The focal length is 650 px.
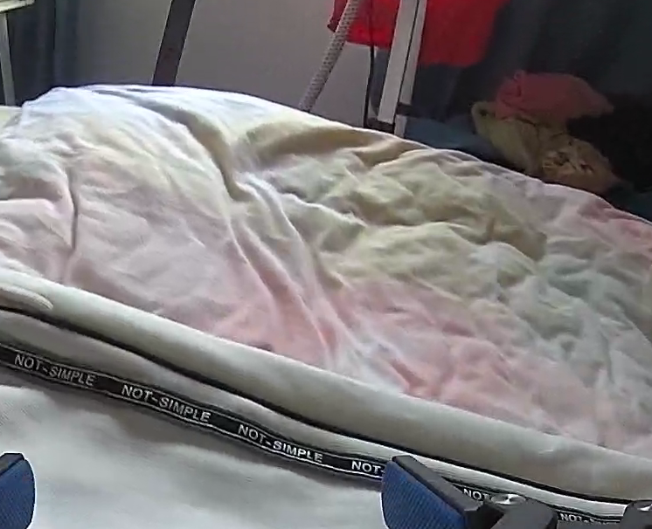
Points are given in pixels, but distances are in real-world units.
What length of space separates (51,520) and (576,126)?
4.902 ft

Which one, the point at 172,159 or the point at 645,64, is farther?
the point at 645,64

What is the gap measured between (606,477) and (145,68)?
1947 mm

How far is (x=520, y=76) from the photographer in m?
1.516

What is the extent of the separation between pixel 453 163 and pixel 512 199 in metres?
0.078

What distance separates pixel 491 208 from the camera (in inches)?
25.22

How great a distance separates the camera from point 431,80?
1676 mm

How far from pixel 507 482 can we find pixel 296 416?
0.371 feet

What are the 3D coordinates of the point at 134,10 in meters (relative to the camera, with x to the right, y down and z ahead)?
(-0.589, -0.831, 1.921)

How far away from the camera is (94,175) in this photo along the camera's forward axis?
492 millimetres

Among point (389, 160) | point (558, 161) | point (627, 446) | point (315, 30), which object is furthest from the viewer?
point (315, 30)

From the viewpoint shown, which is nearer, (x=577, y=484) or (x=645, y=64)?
(x=577, y=484)

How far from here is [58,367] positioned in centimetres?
29.0

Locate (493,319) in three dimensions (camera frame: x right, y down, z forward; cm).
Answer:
(13.0, 4.0, 48.9)

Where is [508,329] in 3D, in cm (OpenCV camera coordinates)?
(14.0, 4.8, 48.2)

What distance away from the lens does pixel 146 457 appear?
0.267m

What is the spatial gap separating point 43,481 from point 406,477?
0.172 m

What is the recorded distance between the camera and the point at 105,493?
9.57 inches

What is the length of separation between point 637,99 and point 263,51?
3.709 ft

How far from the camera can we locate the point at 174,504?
25.1cm

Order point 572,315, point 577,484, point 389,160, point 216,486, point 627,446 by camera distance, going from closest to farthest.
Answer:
point 216,486 < point 577,484 < point 627,446 < point 572,315 < point 389,160

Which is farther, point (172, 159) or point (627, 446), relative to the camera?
point (172, 159)

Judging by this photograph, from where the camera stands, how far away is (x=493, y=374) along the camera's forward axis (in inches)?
16.70
